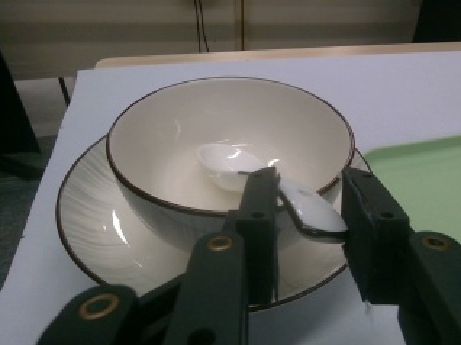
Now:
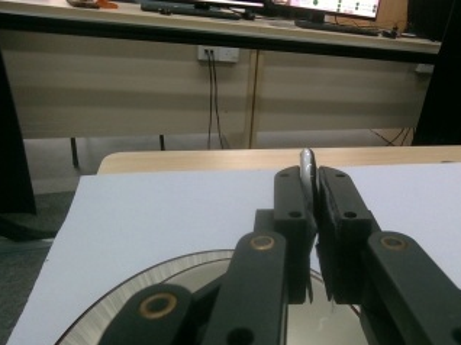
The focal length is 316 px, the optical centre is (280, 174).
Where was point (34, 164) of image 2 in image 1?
[28, 109]
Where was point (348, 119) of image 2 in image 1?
[342, 43]
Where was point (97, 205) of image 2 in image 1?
[99, 88]
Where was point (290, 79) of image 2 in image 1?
[279, 0]
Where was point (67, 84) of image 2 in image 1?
[46, 18]
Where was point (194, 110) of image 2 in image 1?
[183, 41]
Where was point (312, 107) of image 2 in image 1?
[304, 32]
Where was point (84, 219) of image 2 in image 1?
[89, 98]
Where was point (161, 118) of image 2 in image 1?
[149, 51]
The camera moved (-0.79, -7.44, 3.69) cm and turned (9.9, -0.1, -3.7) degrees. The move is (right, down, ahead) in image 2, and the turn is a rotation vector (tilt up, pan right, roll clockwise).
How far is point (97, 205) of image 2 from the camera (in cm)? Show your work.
Match in image 1: (99, 88)
Lens distortion: small
With the camera's turn undone = (99, 88) rotated by (-9.9, 0.1, 3.7) degrees = (110, 134)
Shift in y = 134 - 205 = -71 px
Pixels from centre = 134 - 174 = -40 px
Depth = (focal length · move down - pixels from centre · move ahead) / shift = (316 · (-7.44) - (-40) · 3.69) / (-71) = (-2351.04 - (-147.6)) / (-71) = -2203.44 / (-71) = 31.0 cm
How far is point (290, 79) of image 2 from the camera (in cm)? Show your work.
Match in image 1: (279, 0)
Lens distortion: small
With the camera's turn undone = (279, 0) rotated by (-9.9, 0.1, 3.7) degrees = (288, 66)
Shift in y = 66 - 79 = -13 px
Pixels from centre = 66 - 174 = -108 px
Depth = (focal length · move down - pixels from centre · move ahead) / shift = (316 · (-7.44) - (-108) · 3.69) / (-13) = (-2351.04 - (-398.52)) / (-13) = -1952.52 / (-13) = 150.2 cm
